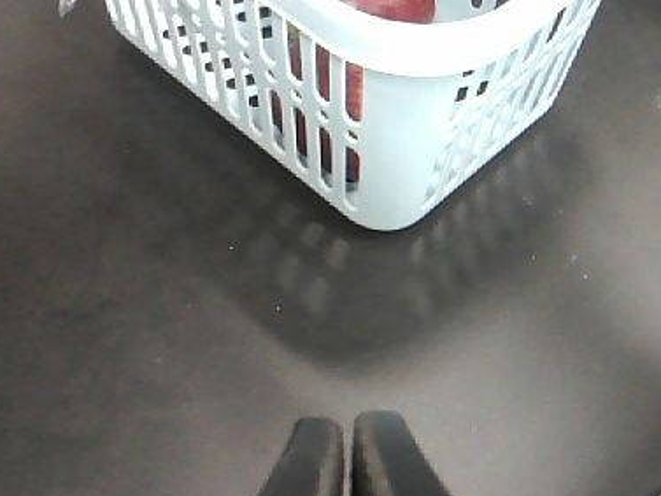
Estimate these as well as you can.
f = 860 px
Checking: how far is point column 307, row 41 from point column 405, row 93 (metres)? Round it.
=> 0.05 m
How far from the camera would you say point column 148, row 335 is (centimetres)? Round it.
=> 39 cm
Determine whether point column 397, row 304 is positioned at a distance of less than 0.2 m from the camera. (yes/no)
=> no
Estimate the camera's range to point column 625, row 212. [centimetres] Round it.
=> 44 cm
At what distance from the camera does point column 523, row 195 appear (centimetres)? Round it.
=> 45 cm
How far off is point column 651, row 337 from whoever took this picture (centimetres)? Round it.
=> 40 cm
